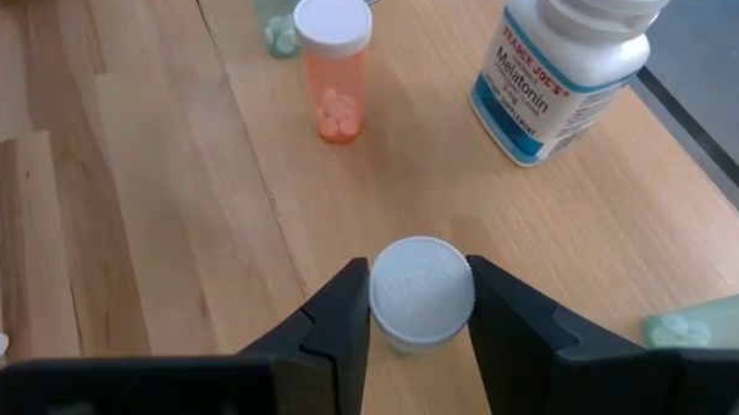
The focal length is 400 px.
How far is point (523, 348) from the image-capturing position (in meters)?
0.07

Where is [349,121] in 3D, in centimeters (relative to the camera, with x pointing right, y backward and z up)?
(-0.8, -17.6, 3.8)

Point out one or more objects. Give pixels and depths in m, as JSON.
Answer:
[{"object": "white-capped bottle", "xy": [420, 289], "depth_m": 0.093}]

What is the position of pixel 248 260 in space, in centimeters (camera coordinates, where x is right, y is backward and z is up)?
(-9.3, -30.9, -4.1)

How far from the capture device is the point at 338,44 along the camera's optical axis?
0.13 metres

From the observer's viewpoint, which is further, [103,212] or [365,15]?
[103,212]

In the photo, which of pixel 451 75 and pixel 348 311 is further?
pixel 451 75

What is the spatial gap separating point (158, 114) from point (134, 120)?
0.02 meters

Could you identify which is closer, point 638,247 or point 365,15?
point 365,15

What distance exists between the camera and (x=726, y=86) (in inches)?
60.18

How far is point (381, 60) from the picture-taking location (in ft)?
0.68

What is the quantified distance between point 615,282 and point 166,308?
286mm

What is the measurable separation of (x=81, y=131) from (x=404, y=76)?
308 mm

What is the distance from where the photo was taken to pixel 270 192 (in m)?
0.17

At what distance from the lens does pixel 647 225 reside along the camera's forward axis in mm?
175

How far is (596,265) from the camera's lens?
0.545ft

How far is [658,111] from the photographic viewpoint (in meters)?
1.46

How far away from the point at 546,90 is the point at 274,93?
124 mm
